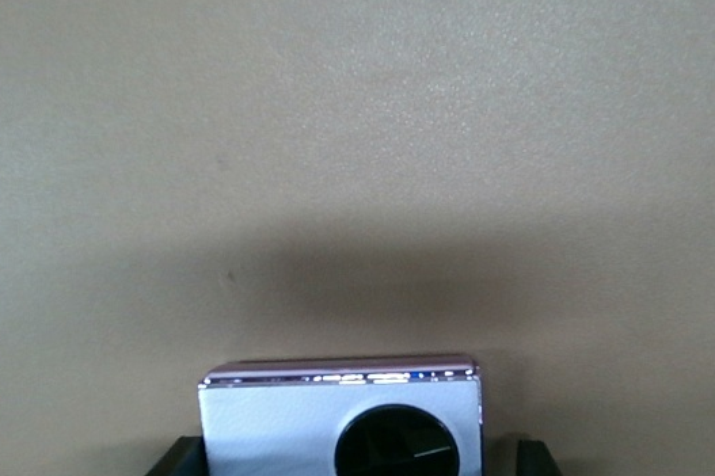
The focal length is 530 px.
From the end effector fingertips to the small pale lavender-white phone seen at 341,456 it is three centimetres.
